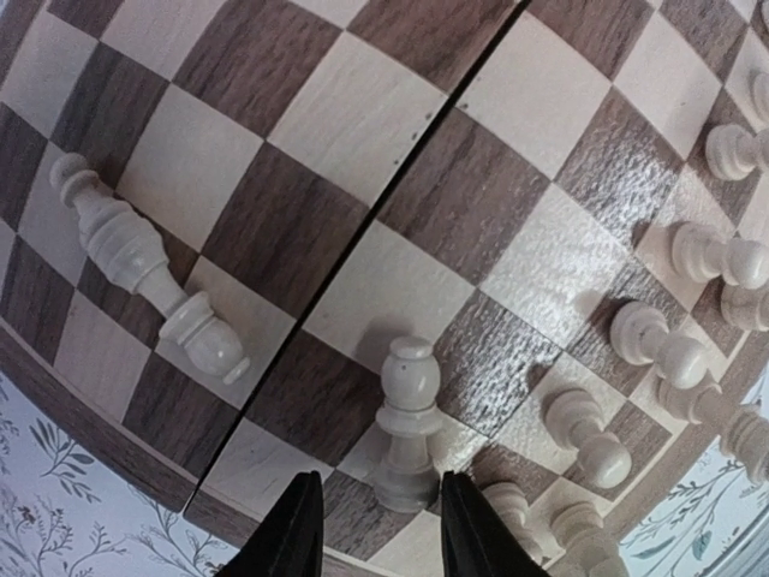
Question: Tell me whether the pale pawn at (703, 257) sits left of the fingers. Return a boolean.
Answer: false

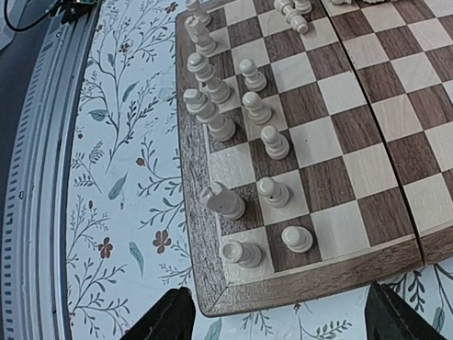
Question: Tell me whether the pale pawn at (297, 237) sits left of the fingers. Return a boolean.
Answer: false

